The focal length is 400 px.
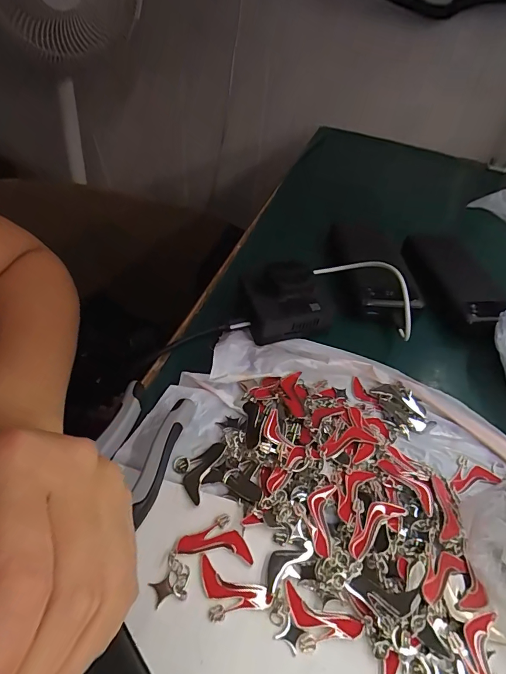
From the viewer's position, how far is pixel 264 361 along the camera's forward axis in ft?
1.115

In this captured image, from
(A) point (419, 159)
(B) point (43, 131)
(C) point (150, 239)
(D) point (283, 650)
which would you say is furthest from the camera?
(B) point (43, 131)

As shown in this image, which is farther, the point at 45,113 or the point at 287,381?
the point at 45,113

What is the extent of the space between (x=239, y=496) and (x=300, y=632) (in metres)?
0.082

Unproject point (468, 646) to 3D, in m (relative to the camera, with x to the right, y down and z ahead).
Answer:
(0.119, 0.170, 0.218)

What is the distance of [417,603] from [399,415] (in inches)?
5.31

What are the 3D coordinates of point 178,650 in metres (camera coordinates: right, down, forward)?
(-0.039, 0.166, 0.210)

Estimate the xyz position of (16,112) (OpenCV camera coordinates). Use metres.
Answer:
(-0.683, -0.649, 1.143)

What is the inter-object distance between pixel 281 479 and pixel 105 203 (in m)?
0.995

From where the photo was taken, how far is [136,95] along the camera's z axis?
105.0 centimetres

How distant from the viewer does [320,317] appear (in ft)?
1.211

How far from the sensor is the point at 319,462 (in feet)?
0.926

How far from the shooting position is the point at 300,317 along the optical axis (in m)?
0.360

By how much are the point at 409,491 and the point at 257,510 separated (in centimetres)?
10.9

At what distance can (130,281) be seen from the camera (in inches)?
42.02

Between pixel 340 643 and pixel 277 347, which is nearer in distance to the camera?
pixel 340 643

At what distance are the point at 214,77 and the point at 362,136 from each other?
0.527 meters

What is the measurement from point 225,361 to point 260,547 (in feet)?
0.456

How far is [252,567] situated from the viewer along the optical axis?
24.0 centimetres

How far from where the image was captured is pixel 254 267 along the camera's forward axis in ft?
1.335

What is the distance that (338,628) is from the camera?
0.724 feet

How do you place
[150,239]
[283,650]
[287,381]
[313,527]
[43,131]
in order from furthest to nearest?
[43,131] > [150,239] > [287,381] > [313,527] > [283,650]
